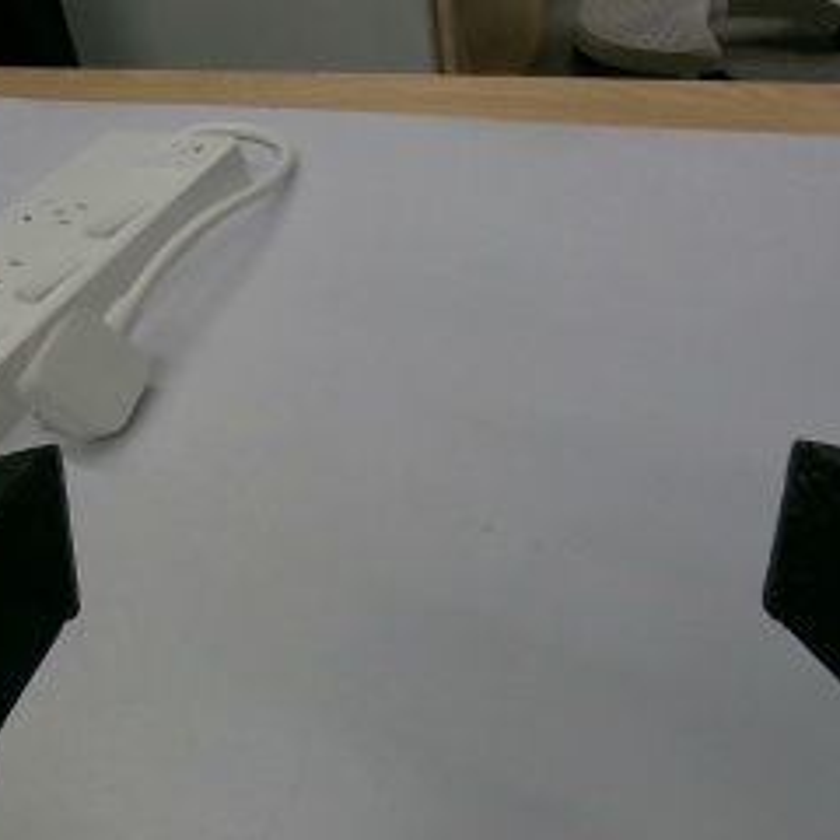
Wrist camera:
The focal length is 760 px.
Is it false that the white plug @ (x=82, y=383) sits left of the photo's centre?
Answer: no
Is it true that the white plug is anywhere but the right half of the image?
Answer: yes
